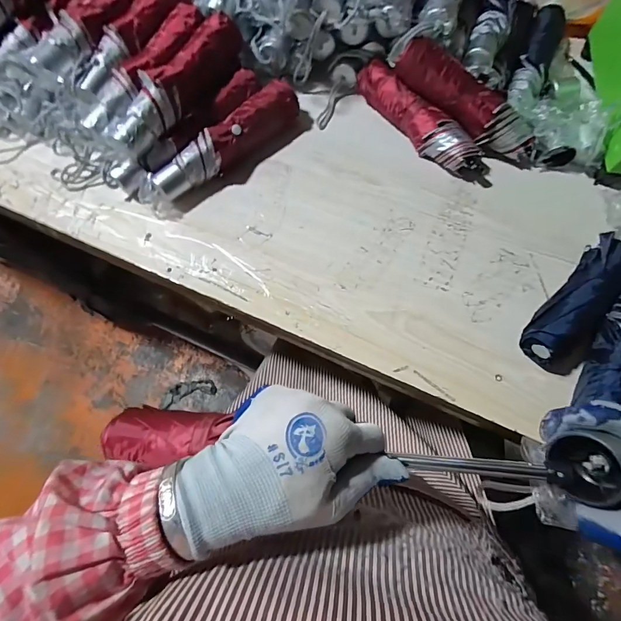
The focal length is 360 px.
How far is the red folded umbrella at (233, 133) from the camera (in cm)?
49.9
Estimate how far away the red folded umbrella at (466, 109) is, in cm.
48.5
